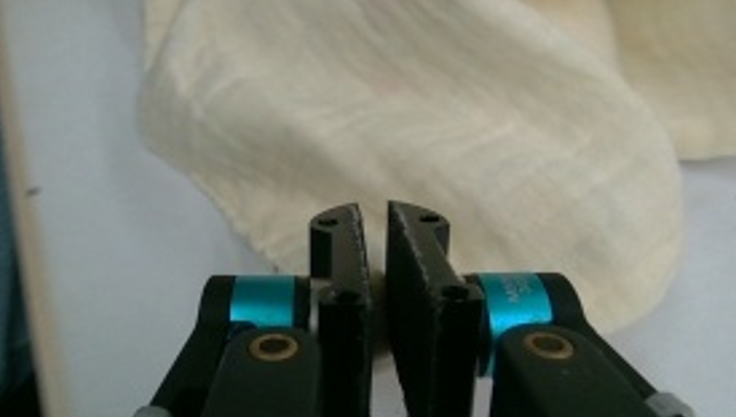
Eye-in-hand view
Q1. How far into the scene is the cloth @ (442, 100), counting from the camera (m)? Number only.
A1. 0.166

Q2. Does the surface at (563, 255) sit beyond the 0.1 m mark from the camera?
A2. Yes

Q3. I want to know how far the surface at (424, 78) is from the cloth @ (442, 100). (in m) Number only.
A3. 0.008

